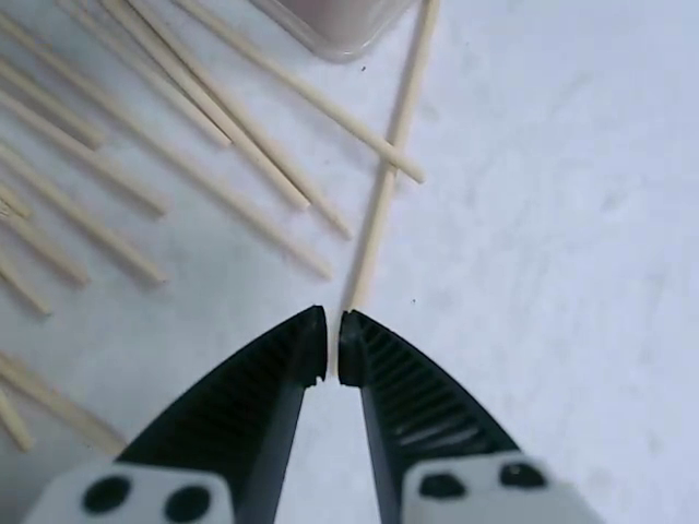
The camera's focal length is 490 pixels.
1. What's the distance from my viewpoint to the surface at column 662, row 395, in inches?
8.1 in from the camera.
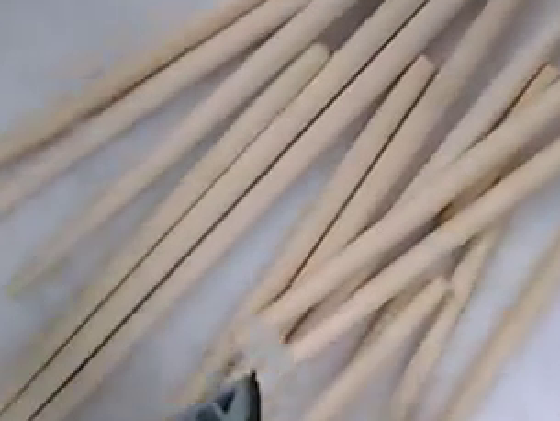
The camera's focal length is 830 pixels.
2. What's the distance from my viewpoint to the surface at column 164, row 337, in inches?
7.6 in from the camera.
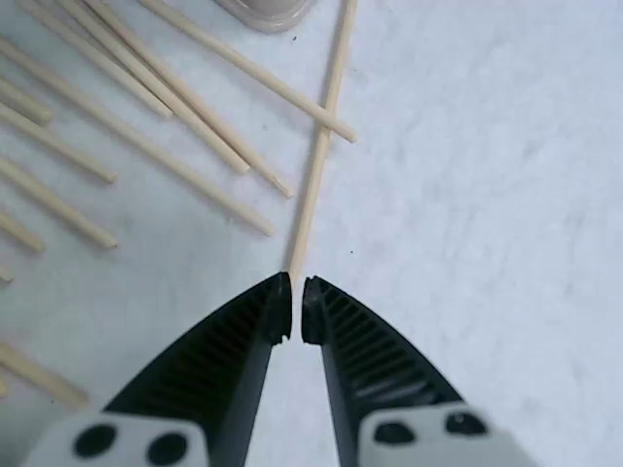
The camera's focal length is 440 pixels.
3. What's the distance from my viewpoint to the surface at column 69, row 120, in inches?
7.0 in from the camera.
